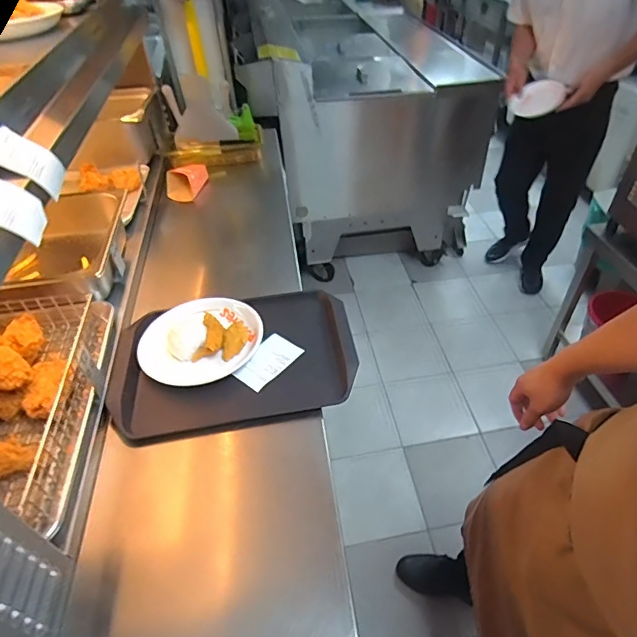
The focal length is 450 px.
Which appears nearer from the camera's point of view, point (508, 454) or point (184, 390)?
point (184, 390)

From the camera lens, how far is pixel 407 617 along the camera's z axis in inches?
48.19

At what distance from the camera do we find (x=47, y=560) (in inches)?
22.01

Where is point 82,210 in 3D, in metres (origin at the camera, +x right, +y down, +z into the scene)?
(-0.538, -0.249, 1.089)

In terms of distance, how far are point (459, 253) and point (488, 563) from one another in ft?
6.67

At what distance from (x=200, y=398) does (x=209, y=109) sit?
3.571 ft

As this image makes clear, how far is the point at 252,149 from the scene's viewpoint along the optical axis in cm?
148.3

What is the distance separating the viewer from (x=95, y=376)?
758 mm

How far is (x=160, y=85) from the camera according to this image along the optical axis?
148.5cm

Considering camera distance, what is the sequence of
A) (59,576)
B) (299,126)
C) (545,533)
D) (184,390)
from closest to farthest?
(545,533) → (59,576) → (184,390) → (299,126)

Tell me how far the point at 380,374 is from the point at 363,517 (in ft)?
1.92

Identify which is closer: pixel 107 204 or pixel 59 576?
pixel 59 576

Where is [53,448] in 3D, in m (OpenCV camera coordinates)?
(-0.376, 0.186, 0.678)

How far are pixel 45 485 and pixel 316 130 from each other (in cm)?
154.7

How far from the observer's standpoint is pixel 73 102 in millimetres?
1378

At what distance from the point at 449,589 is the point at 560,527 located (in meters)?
0.97

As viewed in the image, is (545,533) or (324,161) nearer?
(545,533)

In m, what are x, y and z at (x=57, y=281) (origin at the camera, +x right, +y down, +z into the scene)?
(-0.471, -0.067, 0.863)

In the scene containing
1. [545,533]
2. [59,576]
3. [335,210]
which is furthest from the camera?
[335,210]

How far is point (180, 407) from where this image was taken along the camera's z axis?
2.535 ft

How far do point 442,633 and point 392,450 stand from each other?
0.56 m

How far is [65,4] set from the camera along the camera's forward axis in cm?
95.9

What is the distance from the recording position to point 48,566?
0.56 meters
